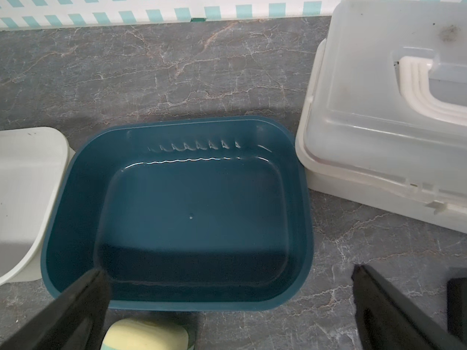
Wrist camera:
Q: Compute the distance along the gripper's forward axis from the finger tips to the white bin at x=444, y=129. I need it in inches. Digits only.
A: 3.5
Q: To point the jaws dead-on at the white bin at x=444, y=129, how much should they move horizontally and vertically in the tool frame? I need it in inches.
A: right: 5.5, then up: 1.0
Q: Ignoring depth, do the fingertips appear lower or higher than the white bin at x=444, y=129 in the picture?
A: lower
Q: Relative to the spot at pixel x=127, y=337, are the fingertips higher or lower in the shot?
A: higher
